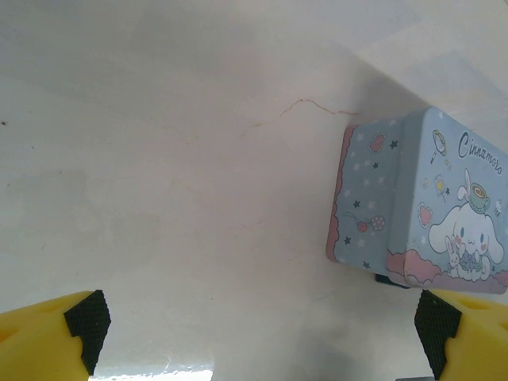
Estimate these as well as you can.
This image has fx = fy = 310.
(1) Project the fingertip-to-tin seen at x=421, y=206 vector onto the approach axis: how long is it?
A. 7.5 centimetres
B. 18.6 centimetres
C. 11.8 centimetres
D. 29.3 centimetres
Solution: C. 11.8 centimetres
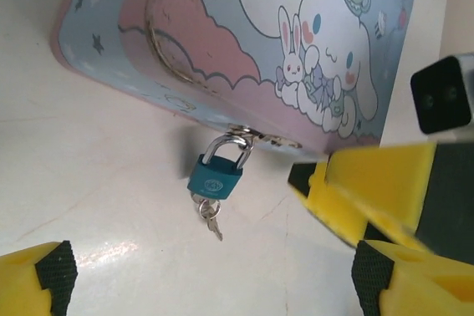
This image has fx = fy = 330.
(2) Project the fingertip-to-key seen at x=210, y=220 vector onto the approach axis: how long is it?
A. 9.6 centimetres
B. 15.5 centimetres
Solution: A. 9.6 centimetres
